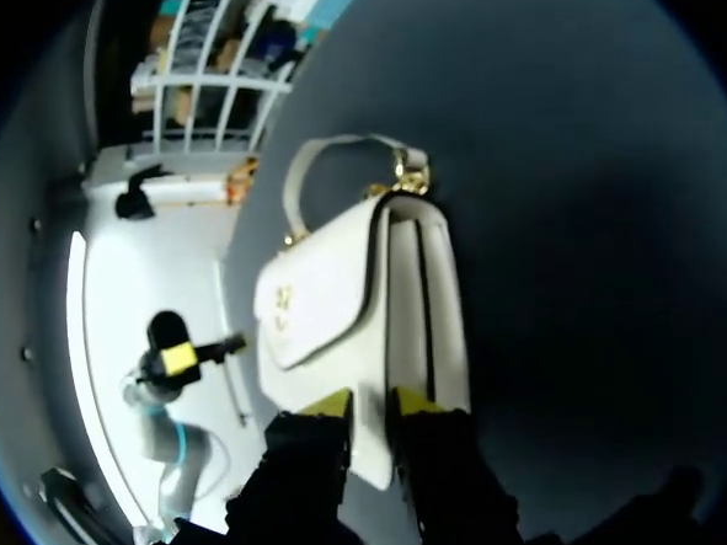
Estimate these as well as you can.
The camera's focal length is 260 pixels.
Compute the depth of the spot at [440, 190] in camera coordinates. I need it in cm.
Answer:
13.6 centimetres.
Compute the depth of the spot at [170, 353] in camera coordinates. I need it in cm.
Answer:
20.9 centimetres.
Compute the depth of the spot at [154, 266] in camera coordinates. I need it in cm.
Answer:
209.9 centimetres.
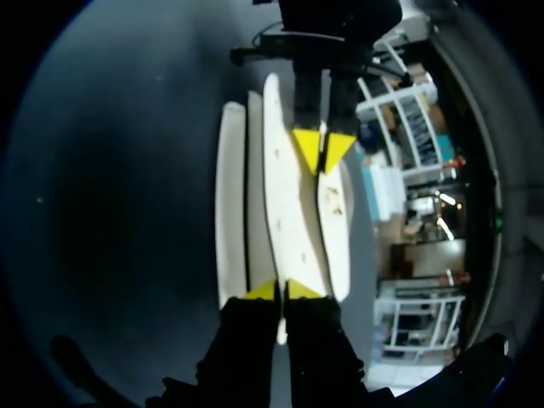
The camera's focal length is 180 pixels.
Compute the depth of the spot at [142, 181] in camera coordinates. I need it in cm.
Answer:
9.4 centimetres.
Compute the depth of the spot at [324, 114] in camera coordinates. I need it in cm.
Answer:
32.8 centimetres.
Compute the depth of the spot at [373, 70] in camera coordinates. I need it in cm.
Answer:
9.7 centimetres.
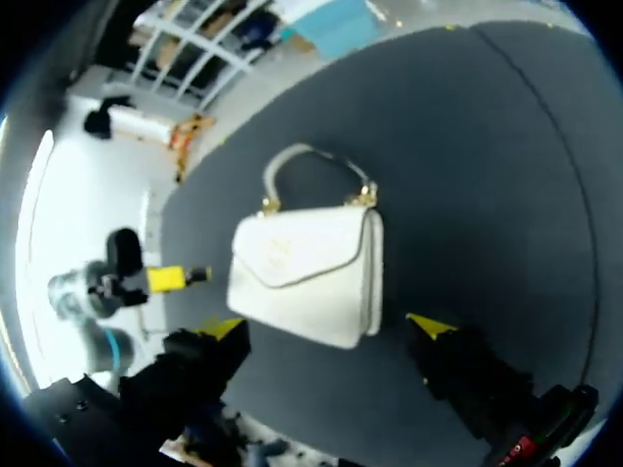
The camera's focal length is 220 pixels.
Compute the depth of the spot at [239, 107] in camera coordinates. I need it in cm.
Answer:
215.1 centimetres.
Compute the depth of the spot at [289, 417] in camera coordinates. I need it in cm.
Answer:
28.0 centimetres.
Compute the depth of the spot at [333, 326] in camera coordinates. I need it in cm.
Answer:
18.6 centimetres.
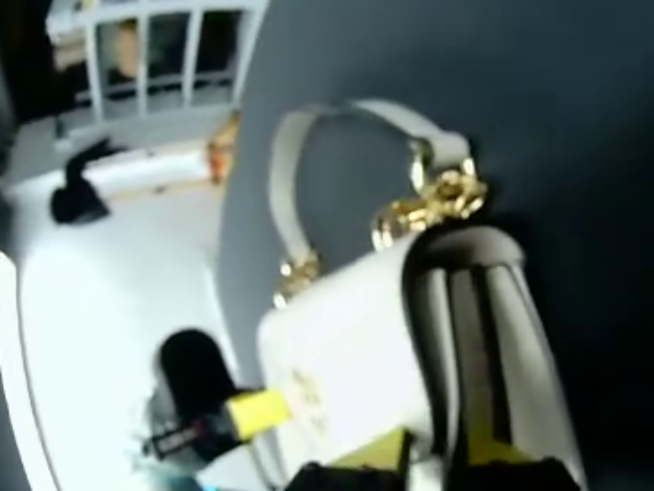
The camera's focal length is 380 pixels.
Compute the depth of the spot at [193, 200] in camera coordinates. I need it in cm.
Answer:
312.7 centimetres.
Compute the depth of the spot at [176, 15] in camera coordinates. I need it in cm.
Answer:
290.9 centimetres.
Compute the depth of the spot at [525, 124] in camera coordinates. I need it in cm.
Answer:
9.7 centimetres.
